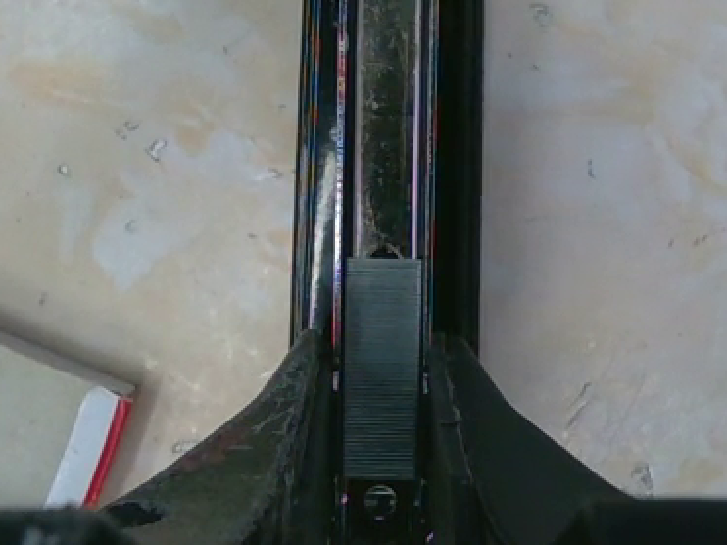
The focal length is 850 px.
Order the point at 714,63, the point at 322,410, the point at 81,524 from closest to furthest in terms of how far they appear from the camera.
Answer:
1. the point at 81,524
2. the point at 322,410
3. the point at 714,63

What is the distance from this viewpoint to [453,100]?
134mm

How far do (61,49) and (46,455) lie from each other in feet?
0.26

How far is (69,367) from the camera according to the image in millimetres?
171

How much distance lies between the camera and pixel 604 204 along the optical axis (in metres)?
0.16

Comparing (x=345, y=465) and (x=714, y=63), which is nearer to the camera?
(x=345, y=465)

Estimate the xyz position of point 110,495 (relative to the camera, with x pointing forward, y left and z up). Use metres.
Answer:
(0.174, 0.050, -0.044)

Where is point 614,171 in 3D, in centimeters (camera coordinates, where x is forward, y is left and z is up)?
(15.8, -4.8, 1.9)

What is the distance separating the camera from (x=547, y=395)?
16.4 centimetres

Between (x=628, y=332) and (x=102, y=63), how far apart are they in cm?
11.4

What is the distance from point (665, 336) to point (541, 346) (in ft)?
0.08

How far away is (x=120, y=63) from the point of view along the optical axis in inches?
6.50

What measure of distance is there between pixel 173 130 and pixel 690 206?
10.0 centimetres

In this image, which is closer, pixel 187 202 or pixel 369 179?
pixel 369 179

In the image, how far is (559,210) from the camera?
0.525ft

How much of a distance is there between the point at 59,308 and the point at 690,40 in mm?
133

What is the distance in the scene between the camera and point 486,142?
0.16 meters

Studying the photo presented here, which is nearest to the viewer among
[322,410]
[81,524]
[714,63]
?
[81,524]

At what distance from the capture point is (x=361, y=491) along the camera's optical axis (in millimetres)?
131

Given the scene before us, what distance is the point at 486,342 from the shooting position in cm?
16.4

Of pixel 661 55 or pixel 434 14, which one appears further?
pixel 661 55

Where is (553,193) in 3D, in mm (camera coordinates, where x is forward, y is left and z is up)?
(160, -36, 15)

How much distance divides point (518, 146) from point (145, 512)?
107 millimetres
